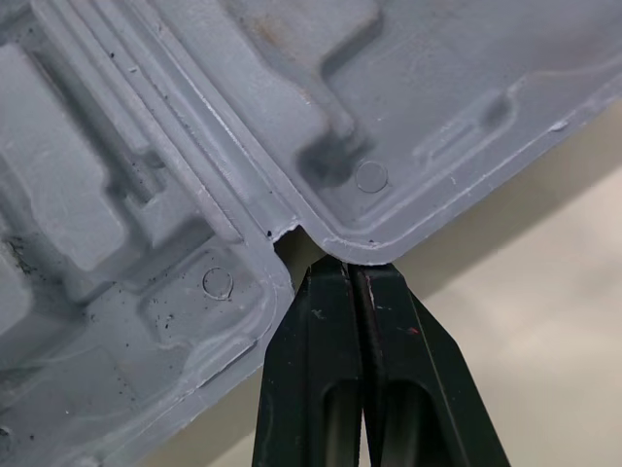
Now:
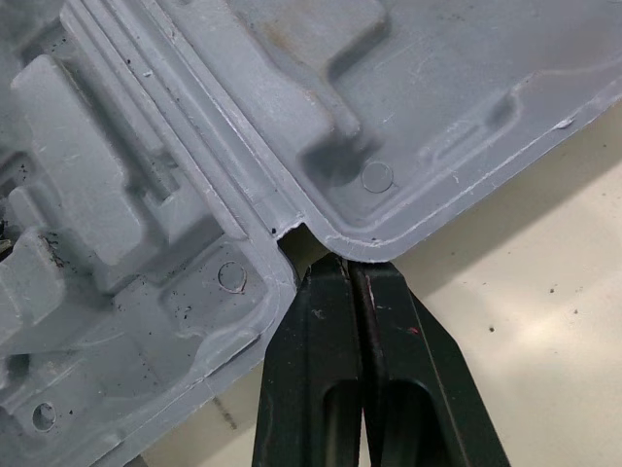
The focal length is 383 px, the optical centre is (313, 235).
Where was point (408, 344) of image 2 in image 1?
on the gripper
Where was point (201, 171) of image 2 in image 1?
moved
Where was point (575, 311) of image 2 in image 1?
hidden
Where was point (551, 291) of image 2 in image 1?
hidden
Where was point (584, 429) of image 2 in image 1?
out of view
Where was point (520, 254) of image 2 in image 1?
hidden
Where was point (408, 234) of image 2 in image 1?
moved
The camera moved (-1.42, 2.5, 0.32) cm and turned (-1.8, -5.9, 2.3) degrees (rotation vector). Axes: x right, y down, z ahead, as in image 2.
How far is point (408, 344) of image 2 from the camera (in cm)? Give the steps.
Same point in image 1: it moves with the camera, so can't triangulate
Depth by eye ≈ 6.2 cm
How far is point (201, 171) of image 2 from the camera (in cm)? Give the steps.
Same point in image 1: it moved, so can't triangulate
Depth by eye ≈ 9.2 cm
